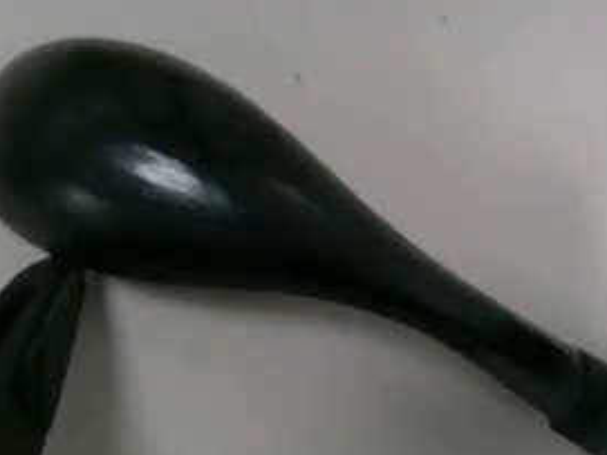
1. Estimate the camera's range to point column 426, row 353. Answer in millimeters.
138 mm
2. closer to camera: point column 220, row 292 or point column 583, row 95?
point column 220, row 292
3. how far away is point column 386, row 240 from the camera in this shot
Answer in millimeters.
114 mm
